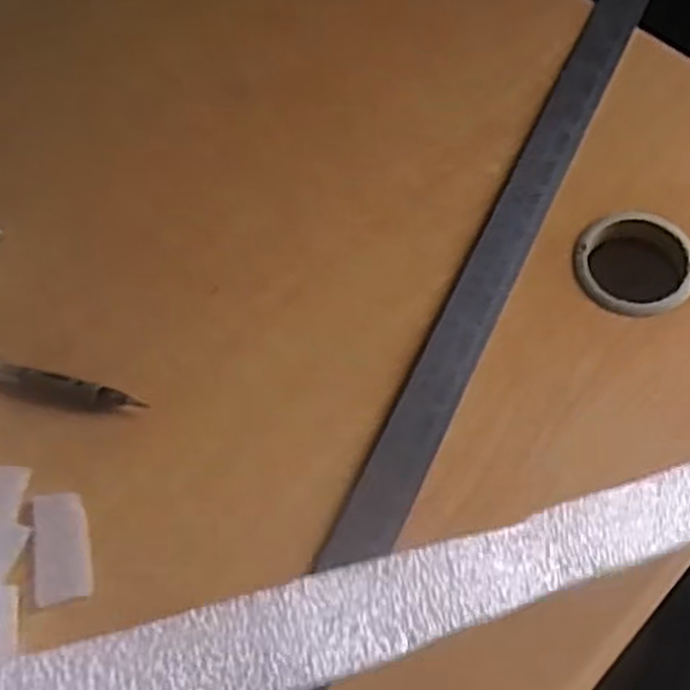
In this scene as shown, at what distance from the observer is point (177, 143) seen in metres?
0.523

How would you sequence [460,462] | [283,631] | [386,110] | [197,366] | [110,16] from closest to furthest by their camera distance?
[283,631]
[460,462]
[197,366]
[386,110]
[110,16]

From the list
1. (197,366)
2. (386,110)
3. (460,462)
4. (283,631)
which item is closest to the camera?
(283,631)

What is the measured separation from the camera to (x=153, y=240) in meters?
0.497

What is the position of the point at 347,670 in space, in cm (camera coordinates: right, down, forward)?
(0.0, 8.0, 20.1)

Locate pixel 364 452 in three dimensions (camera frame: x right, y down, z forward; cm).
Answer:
(1.1, 5.4, 41.6)

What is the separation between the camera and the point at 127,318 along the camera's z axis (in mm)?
473

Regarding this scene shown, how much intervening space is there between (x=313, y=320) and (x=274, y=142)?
0.389 ft

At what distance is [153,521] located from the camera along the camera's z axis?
1.349 ft

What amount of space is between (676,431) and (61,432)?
308 millimetres

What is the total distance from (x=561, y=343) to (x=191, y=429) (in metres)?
0.194

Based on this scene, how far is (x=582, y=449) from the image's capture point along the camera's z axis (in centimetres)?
40.5

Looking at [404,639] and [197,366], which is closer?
[404,639]

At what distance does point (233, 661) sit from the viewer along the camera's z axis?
193mm

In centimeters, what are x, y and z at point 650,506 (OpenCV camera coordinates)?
(10.2, 5.4, 26.4)

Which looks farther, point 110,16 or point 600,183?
point 110,16

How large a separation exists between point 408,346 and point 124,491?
15.7 cm

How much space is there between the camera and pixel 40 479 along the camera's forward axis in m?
0.428

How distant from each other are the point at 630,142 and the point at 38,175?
1.116 ft

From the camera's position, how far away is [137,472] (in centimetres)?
42.6

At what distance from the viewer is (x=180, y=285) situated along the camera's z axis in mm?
478

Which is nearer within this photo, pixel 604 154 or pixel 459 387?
pixel 459 387

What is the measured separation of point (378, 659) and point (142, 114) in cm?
41.1
